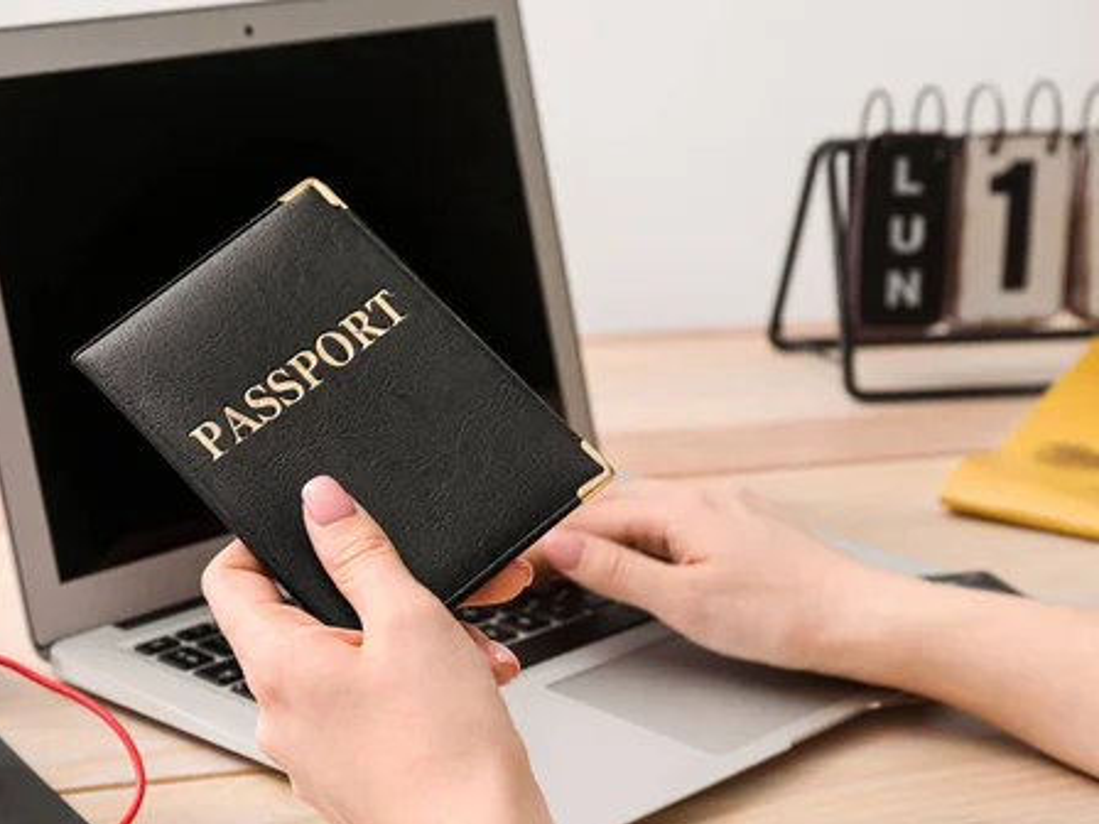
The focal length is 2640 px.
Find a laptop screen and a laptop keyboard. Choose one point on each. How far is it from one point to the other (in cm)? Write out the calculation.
Laptop screen: at (197, 185), depth: about 104.6 cm
Laptop keyboard: at (506, 624), depth: about 100.6 cm
Gap in the image plane: about 21.0 cm
Depth gap = 104.6 - 100.6 = 4.0 cm
Total distance = sqrt(gap in the image plane^2 + depth gap^2) = sqrt(21.0^2 + 4.0^2) = 21.4 cm
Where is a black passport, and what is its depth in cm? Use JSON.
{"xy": [339, 403], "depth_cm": 81.6}
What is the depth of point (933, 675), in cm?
93.5
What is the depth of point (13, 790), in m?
0.87
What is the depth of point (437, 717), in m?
0.76
